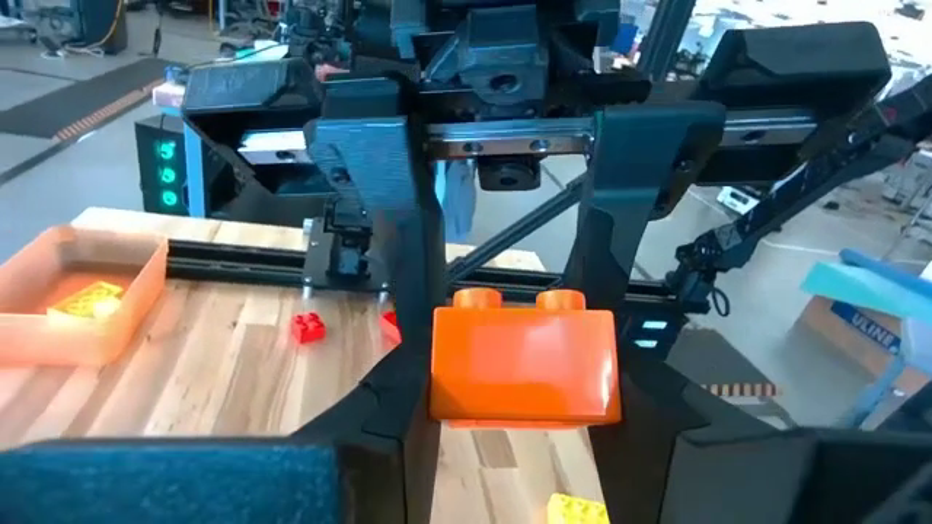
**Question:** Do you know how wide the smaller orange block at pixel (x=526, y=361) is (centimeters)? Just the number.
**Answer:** 2.1

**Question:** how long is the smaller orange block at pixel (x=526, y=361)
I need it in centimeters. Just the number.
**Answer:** 3.3

